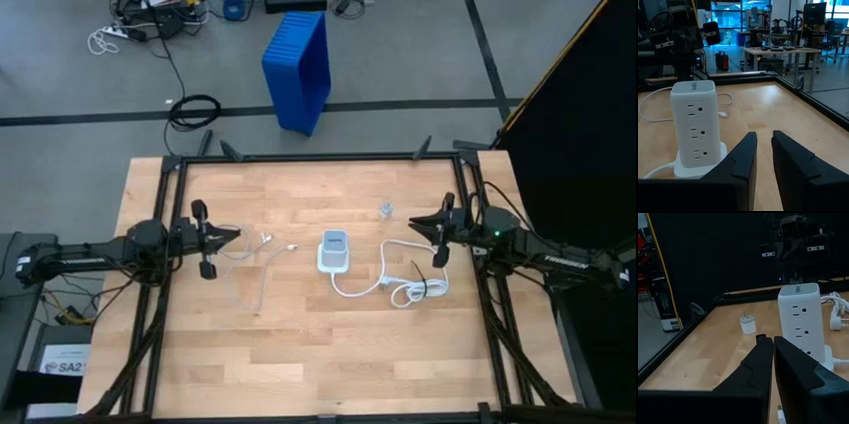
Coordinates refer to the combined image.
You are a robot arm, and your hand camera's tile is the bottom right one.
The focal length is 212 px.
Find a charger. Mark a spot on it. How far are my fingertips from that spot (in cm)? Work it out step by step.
Where the fingertips would meet: pixel (770, 345), depth: about 11.0 cm
Charger: pixel (748, 324), depth: about 56.0 cm
Ahead = object depth - fingertip depth = 56.0 - 11.0 = 45.0 cm
Right of the fingertips: about -1.8 cm
Down from the fingertips: about 2.1 cm
Total distance = sqrt(ahead^2 + right^2 + down^2) = sqrt(45.0^2 + (-1.8)^2 + 2.1^2) = 45.1 cm
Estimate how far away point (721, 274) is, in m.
1.453
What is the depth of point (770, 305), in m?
0.730
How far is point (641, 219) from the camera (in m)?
4.168
